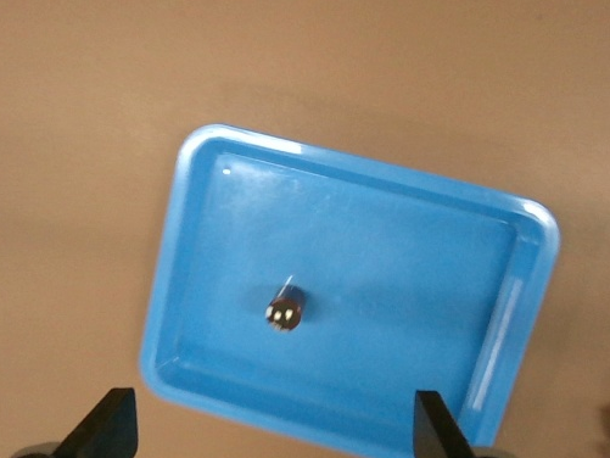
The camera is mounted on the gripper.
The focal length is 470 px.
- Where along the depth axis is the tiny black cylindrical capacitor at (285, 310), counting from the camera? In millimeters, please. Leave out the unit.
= 402
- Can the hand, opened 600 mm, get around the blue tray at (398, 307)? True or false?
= true
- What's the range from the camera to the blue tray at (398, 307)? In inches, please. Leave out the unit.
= 17.4
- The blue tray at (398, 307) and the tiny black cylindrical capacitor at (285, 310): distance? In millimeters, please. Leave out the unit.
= 111
